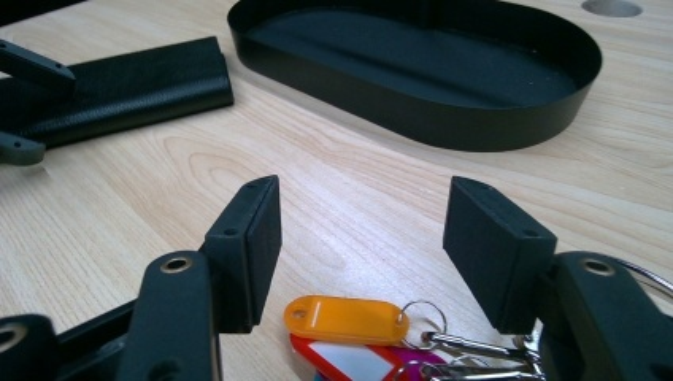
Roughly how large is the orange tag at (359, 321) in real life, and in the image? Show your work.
Actual span ≈ 4.7 cm
Edges: (284, 315), (407, 326)
Span in pixels = sqrt((407 - 284)^2 + (326 - 315)^2) = 123 px
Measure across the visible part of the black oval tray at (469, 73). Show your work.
Actual span ≈ 22.4 cm
Edges: (265, 75), (596, 75)
Span in pixels = 596 - 265 = 331 px
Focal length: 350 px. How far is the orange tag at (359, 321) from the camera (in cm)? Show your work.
Depth = focal length * actual span / span in pixels = 350 * 4.7 / 123 = 13.4 cm
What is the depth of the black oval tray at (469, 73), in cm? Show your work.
Depth = focal length * actual span / span in pixels = 350 * 22.4 / 331 = 23.7 cm
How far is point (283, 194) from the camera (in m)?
0.19
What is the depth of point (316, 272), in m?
0.15
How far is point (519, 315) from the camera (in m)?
0.08
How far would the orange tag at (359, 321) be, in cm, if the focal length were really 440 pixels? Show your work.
Depth = focal length * actual span / span in pixels = 440 * 4.7 / 123 = 16.8 cm
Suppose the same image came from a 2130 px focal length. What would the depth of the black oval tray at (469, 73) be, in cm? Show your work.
Depth = focal length * actual span / span in pixels = 2130 * 22.4 / 331 = 144.1 cm
